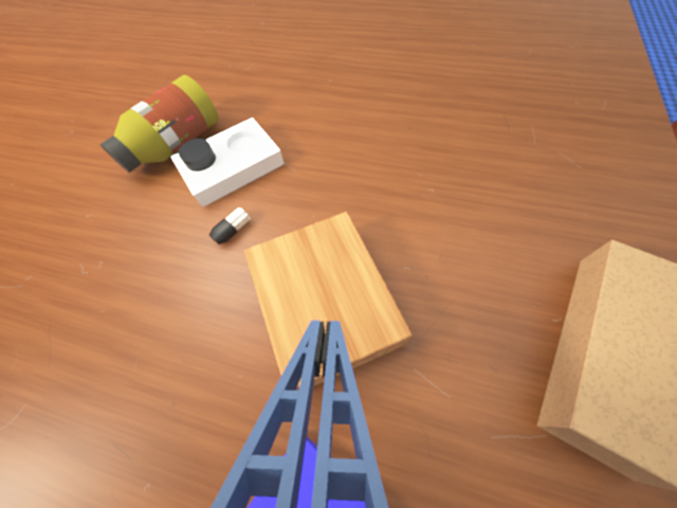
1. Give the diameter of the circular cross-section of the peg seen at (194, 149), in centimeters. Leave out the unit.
2.8
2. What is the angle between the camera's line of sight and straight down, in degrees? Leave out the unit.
28
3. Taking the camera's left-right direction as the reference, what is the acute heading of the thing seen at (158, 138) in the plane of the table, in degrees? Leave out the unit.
52
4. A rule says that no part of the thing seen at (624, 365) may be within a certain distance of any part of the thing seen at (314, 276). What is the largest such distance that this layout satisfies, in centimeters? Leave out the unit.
8.4
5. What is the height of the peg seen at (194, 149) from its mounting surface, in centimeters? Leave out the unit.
1.2
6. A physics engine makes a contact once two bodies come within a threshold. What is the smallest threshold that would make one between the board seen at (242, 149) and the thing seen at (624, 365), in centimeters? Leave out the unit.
25.5
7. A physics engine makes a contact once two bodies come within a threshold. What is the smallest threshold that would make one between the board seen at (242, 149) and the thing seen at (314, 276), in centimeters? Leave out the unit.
8.1
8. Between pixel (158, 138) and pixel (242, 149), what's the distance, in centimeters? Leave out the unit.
7.2
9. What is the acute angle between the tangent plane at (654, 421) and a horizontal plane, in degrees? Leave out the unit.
0
